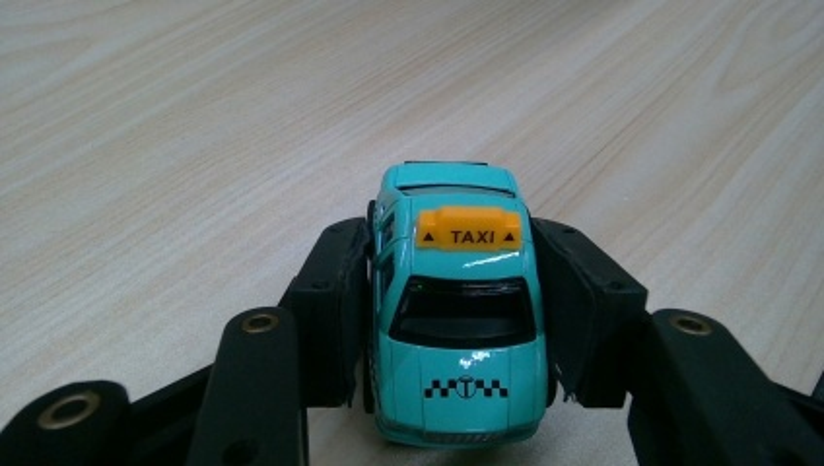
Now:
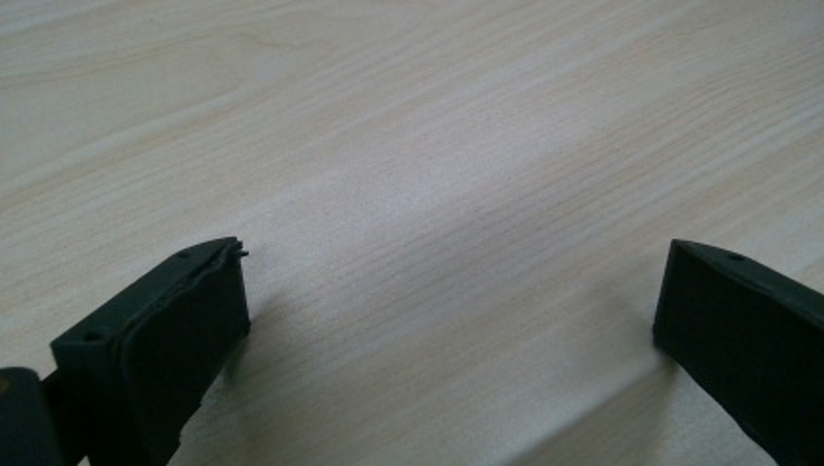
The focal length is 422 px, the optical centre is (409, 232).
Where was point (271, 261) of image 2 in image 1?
out of view
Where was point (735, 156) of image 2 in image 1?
[201, 238]
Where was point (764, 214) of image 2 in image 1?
[210, 297]
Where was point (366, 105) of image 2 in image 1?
out of view
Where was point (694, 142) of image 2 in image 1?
[164, 231]
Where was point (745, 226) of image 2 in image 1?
[186, 314]
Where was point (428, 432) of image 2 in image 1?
out of view
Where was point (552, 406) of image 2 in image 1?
out of view
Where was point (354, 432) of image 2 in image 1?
out of view
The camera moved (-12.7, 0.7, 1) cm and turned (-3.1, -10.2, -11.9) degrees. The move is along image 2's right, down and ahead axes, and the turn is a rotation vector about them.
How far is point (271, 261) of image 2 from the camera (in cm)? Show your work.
In image 1: out of view, so can't triangulate
Estimated depth ≈ 10.5 cm
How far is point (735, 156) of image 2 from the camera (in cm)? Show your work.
In image 1: (201, 238)
Lens distortion: small
Without the rotation = (201, 238) rotated by (3.1, 10.2, 11.9) degrees = (292, 183)
Parallax in x = 292 - 735 = -443 px
Pixels from centre = 292 - 409 = -117 px
Depth = (focal length · move right - pixels from centre · move ahead) / parallax = (422 · (-12.7) - (-117) · 1) / (-443) = (-5359.4 - (-117)) / (-443) = -5242.4 / (-443) = 11.8 cm
